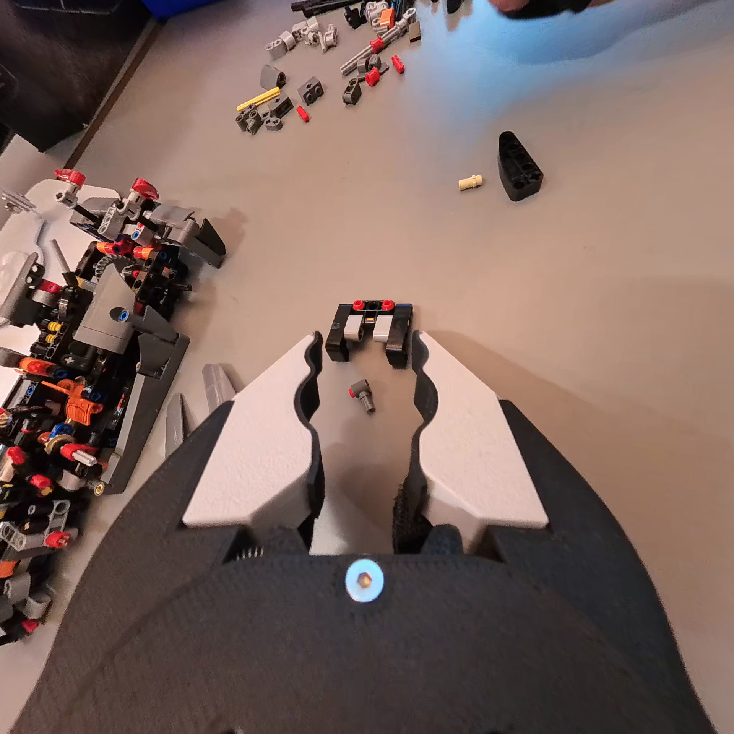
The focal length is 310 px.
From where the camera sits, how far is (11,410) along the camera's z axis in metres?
0.164

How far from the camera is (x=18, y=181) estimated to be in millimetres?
349

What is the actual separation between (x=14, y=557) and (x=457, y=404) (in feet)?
0.794

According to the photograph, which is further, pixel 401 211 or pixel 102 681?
pixel 401 211

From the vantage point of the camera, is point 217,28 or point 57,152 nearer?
point 217,28

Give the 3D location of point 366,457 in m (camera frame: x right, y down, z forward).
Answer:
(0.000, 0.043, 0.149)

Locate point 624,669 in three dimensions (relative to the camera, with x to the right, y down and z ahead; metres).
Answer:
(0.034, 0.040, 0.041)

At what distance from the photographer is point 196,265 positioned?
22.2 cm

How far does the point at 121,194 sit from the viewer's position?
27.8cm

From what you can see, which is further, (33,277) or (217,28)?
(217,28)

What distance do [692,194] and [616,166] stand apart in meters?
0.034

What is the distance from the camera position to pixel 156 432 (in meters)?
0.191

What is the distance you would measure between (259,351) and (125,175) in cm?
25.1

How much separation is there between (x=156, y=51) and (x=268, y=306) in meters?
0.380

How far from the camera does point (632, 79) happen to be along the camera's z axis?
161 mm

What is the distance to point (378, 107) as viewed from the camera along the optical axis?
21.1 centimetres

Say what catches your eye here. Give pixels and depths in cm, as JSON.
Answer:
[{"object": "small black U-shaped lego subassembly", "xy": [397, 337], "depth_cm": 14.5}, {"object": "tan pin", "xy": [470, 182], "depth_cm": 16.8}, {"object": "red pin", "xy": [353, 392], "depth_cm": 15.2}, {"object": "part-built lego vehicle", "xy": [99, 317], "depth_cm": 16.5}]

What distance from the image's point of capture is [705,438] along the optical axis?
0.372 feet
